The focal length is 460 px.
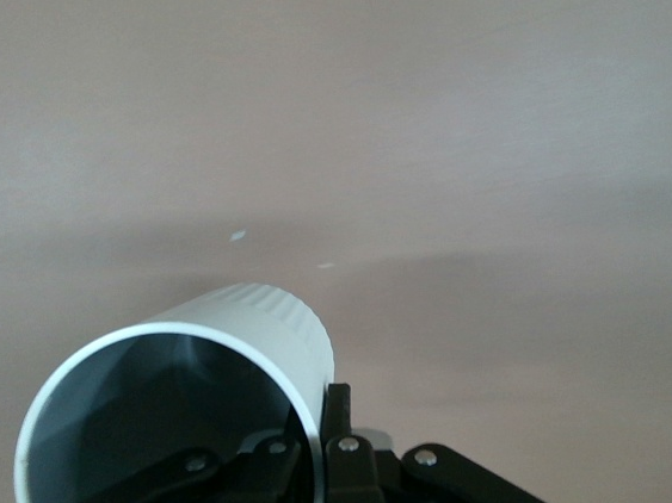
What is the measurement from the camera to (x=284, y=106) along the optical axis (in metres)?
0.311

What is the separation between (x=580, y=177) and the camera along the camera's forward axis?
309 millimetres

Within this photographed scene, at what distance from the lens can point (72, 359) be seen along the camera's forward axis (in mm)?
134

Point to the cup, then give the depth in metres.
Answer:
(226, 340), 0.137 metres

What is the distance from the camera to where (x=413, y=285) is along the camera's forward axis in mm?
327

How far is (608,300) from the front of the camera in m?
0.322

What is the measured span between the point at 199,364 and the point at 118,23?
23.8cm

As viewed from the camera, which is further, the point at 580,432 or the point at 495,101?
the point at 580,432

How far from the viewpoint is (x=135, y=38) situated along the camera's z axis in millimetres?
308

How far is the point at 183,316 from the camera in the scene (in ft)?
0.519

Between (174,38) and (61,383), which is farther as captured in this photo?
(174,38)

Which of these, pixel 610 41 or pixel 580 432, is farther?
pixel 580 432

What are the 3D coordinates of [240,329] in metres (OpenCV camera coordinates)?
(-0.031, 0.025, 0.151)

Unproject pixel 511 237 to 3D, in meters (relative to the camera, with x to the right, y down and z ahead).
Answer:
(0.123, -0.010, 0.318)

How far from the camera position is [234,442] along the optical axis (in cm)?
20.6

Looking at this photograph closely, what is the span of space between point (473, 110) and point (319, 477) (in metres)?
0.255

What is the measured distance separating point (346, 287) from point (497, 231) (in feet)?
0.369

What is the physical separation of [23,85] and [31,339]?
0.591 feet
